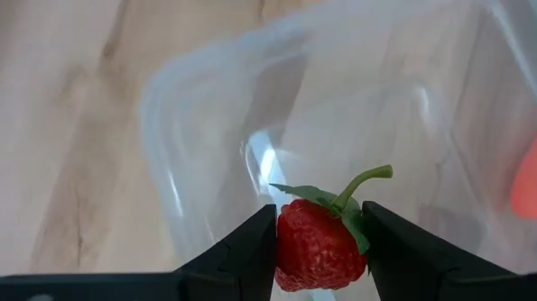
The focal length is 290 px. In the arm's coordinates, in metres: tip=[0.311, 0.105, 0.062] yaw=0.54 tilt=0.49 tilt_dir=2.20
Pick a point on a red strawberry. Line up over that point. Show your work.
Red strawberry: pixel (315, 250)
Spot straight below the gripper: (318, 216)
Error right in the image ≈ -0.002 m
Error up in the image ≈ -0.009 m
Image right, in the arm's axes = (cos(yaw), sin(yaw)) = (cos(0.54), sin(0.54)) = (0.858, 0.514)
Image up, in the arm's axes = (-sin(yaw), cos(yaw)) = (-0.514, 0.858)
Move = error right × image right + error up × image up = -0.002 × (0.858, 0.514) + (-0.009) × (-0.514, 0.858) = (0.003, -0.009) m
Goal = tip + move = (0.311, 0.105) + (0.003, -0.009) = (0.314, 0.096) m
Distance to move = √(0.003² + (-0.009)²) = 0.009 m
Lined up to begin with (within 0.02 m)? 0.009 < 0.02, so yes
